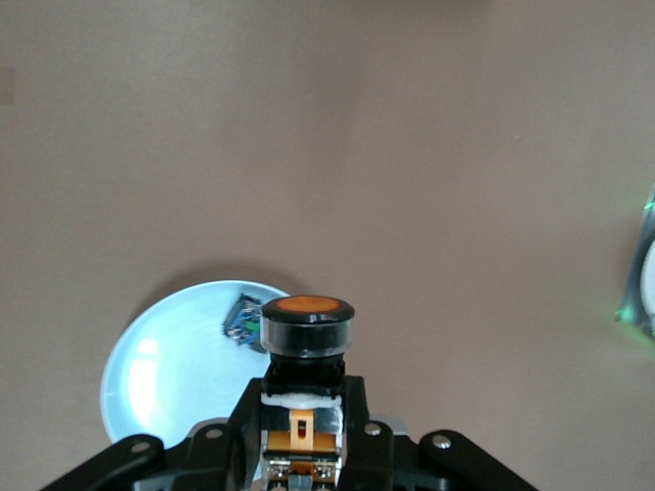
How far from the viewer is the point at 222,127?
0.306m

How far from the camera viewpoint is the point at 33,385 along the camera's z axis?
11.68 inches

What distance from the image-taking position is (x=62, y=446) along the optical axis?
0.310m

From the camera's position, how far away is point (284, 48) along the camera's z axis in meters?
0.309

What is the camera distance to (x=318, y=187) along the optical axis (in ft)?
1.104

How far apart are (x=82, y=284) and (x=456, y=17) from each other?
381mm

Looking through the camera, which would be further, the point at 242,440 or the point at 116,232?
the point at 116,232

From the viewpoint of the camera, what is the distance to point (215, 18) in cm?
29.1

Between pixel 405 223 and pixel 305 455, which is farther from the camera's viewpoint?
pixel 405 223

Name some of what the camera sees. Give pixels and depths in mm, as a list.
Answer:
- switch [306,338]: 138 mm

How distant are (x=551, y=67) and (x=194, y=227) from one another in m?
0.369

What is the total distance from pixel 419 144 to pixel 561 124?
165 mm

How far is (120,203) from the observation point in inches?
11.55

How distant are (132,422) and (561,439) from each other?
478mm

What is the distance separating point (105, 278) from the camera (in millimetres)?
299

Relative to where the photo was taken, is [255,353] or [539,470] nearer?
[255,353]

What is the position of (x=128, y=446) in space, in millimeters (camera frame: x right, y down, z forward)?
(-56, 54, 108)

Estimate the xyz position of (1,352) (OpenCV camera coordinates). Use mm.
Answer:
(-240, 75, 287)
